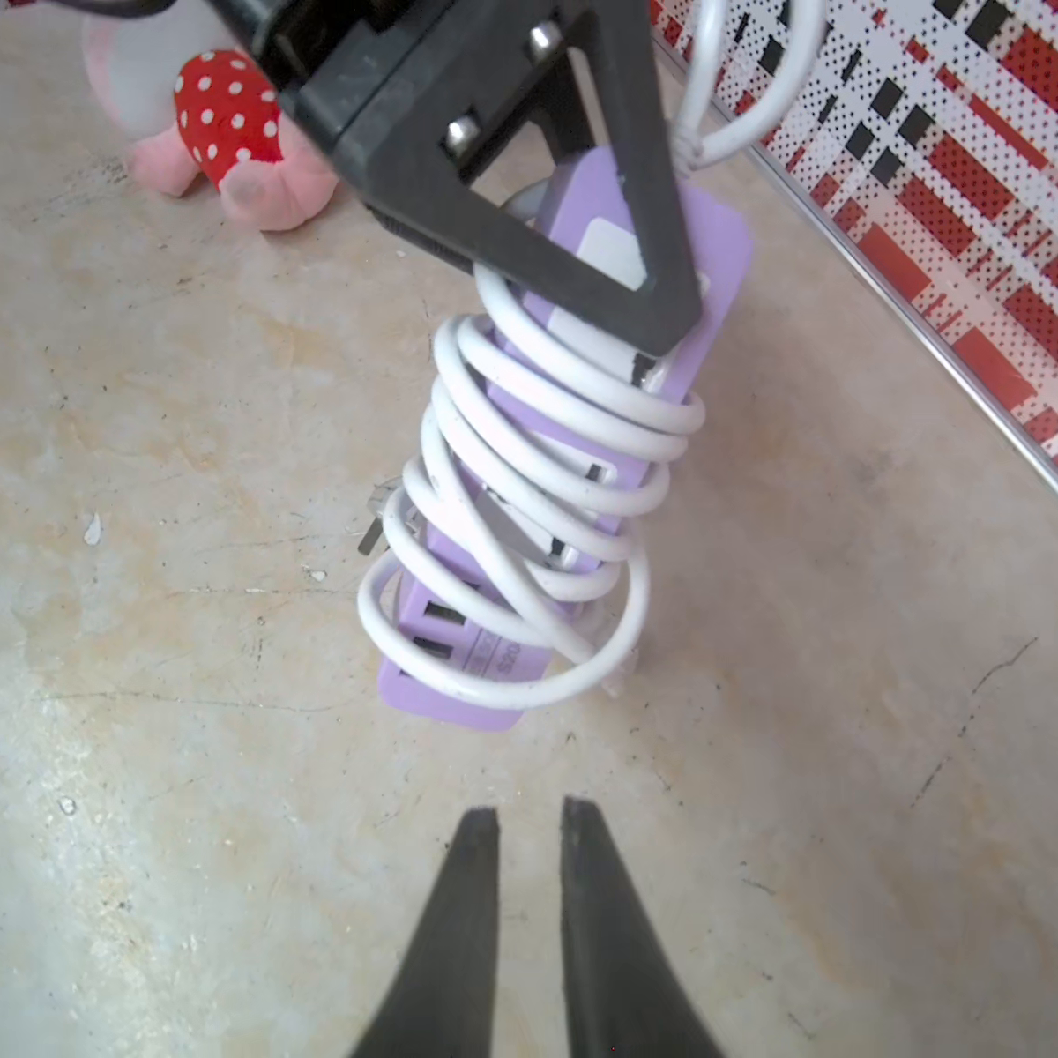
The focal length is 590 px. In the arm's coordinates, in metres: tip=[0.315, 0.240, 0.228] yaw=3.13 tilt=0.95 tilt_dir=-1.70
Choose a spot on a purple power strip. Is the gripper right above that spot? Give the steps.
Purple power strip: pixel (514, 660)
Spot straight below the gripper: (448, 849)
Offset right in the picture ≈ 0.007 m
Offset up in the picture ≈ 0.047 m
Picture right, in the arm's axes = (cos(yaw), sin(yaw)) = (cos(3.13), sin(3.13)) = (-1.000, 0.012)
Picture up, in the arm's axes = (-sin(yaw), cos(yaw)) = (-0.012, -1.000)
Move = offset right × picture right + offset up × picture up = 0.007 × (-1.000, 0.012) + 0.047 × (-0.012, -1.000) = (-0.008, -0.047) m
New position = tip + move = (0.315, 0.240) + (-0.008, -0.047) = (0.307, 0.193) m
Distance to move = √((-0.008)² + (-0.047)²) = 0.048 m
Lined up (within 0.02 m)? 0.048 ≥ 0.02, so no
